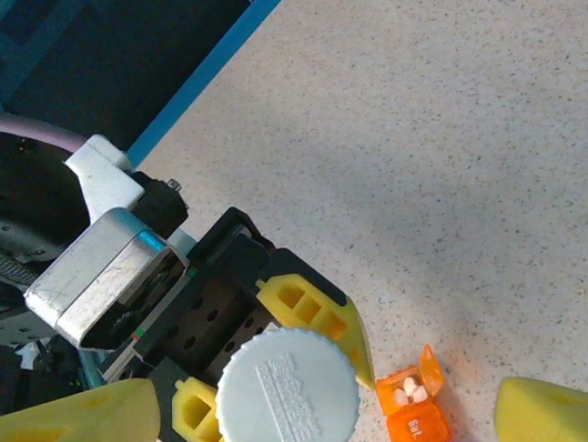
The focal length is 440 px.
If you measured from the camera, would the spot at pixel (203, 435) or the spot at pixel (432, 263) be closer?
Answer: Closer: the spot at pixel (203, 435)
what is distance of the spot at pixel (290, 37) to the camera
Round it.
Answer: That's 24 inches.
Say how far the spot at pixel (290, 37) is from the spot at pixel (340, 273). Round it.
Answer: Somewhere around 15 inches.
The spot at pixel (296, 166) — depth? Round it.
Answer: 20 inches, roughly.
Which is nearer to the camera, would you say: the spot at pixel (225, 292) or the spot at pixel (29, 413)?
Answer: Going with the spot at pixel (29, 413).
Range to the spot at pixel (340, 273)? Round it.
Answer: Approximately 16 inches.
